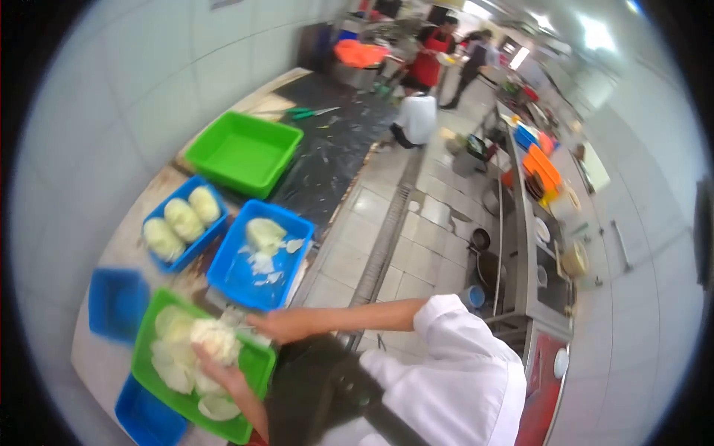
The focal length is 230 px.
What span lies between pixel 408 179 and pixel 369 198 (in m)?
0.571

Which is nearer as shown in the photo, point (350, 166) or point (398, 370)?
point (398, 370)

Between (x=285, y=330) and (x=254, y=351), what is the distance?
0.931ft

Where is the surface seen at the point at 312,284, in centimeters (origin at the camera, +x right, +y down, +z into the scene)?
(-36.2, 38.0, 160.6)

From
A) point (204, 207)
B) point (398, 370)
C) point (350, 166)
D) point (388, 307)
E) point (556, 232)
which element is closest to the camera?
point (398, 370)

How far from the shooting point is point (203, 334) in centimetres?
33.7

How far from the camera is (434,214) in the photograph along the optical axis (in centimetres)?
219.6

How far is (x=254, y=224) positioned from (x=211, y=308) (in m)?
0.312

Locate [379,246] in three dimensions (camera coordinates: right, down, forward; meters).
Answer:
(0.141, 0.119, 1.924)

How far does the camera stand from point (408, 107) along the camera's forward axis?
73.57 inches

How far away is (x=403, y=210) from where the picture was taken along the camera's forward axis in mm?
2153

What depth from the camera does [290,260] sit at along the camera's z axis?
70.8 centimetres

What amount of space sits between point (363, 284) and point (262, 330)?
1357 millimetres

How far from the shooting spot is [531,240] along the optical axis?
1202mm

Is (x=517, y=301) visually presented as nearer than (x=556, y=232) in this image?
Yes

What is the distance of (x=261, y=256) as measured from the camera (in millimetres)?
673

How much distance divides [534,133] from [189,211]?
277.3 centimetres

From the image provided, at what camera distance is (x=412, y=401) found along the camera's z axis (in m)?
0.191

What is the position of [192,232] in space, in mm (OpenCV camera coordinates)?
(-530, 2, 570)

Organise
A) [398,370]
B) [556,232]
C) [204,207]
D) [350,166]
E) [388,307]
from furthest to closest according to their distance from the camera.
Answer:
[556,232] → [350,166] → [204,207] → [388,307] → [398,370]

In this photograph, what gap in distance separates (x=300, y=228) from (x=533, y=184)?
68.43 inches

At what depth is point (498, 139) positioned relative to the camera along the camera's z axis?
229.9 centimetres
